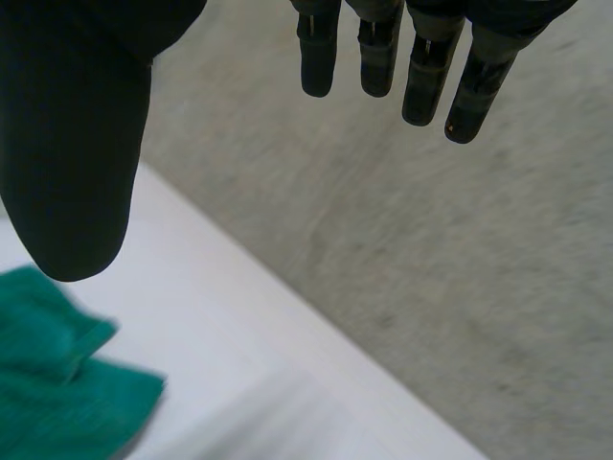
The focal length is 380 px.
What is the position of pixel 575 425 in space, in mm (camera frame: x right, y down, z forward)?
(391, 285, 538)

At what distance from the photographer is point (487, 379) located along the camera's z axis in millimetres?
586

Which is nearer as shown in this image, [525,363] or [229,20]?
[525,363]

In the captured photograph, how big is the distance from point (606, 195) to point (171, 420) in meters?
0.628

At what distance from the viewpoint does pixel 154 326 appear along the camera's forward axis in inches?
20.13

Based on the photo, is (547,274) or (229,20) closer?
(547,274)

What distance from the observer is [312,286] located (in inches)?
28.11

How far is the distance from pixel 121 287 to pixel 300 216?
0.334m

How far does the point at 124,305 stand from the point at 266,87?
48.3 cm

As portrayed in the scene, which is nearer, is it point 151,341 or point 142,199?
point 151,341

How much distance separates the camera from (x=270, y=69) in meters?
0.747

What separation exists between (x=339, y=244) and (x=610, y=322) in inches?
16.12

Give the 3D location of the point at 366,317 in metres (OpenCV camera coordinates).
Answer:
(0.112, 0.161, 0.669)

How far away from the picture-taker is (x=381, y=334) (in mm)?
658

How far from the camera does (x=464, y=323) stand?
1.964 feet

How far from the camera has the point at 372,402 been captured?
0.575 metres

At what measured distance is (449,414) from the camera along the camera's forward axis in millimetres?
612
